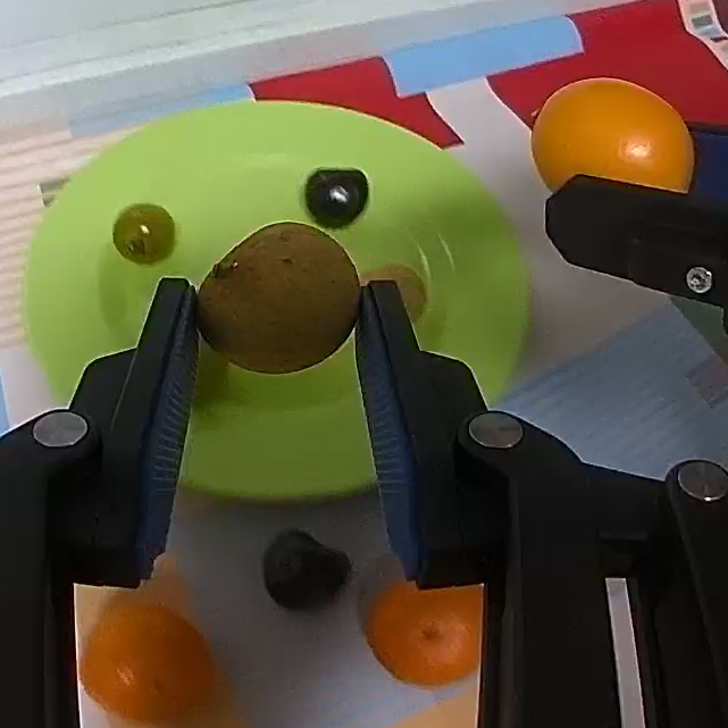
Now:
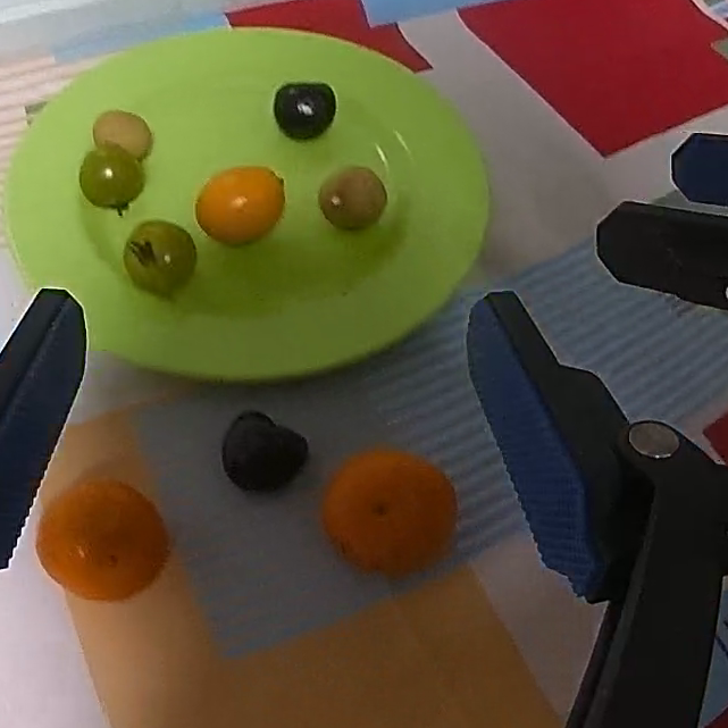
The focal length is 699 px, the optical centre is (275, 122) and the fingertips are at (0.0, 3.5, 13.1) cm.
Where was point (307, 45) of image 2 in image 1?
[334, 120]
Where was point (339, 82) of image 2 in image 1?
[370, 166]
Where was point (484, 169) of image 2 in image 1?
[520, 257]
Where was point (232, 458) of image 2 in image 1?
[273, 577]
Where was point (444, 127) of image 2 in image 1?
[477, 210]
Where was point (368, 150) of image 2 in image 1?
[402, 239]
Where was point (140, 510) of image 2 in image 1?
[182, 634]
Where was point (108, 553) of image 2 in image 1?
[151, 678]
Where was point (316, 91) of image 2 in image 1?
[348, 177]
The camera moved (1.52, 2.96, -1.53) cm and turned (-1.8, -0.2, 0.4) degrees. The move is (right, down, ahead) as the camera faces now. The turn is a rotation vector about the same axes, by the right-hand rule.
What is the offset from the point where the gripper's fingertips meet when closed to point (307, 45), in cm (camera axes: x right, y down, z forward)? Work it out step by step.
Match in image 1: (334, 120)
Lens distortion: small
Corrected for the turn = (334, 120) rotated by (1.8, 0.2, -0.4) degrees = (336, 98)
Disparity in y = 98 - 45 = 53 px
Pixels from centre = 98 - 122 = -24 px
Depth = (focal length · move down - pixels from centre · move ahead) / disparity = (699 · 2.96 - (-24) · (-1.53)) / 53 = (2069.04 - 36.72) / 53 = 2032.32 / 53 = 38.3 cm
Right of the camera = (x - centre x) · depth / focal length = (307 - 275) · 38.3 / 699 = 1.8 cm
Down from the camera = (y - centre y) · depth / focal length = (45 - 122) · 38.3 / 699 = -4.2 cm
Offset = (right, down, depth) - fingertips = (1.8, -4.2, 38.3) - (0.0, 3.5, 13.1) = (1.8, -7.7, 25.2) cm
Between the fingers? no
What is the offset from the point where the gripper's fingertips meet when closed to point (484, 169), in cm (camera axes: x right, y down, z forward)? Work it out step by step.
Match in image 1: (520, 257)
Lens distortion: too large to triangulate
Depth ≈ 30.4 cm
Right of the camera ≈ 9.4 cm
Down from the camera ≈ 2.1 cm
Offset = (right, down, depth) - fingertips = (9.4, 2.1, 30.4) - (0.0, 3.5, 13.1) = (9.4, -1.4, 17.3) cm
Between the fingers? no
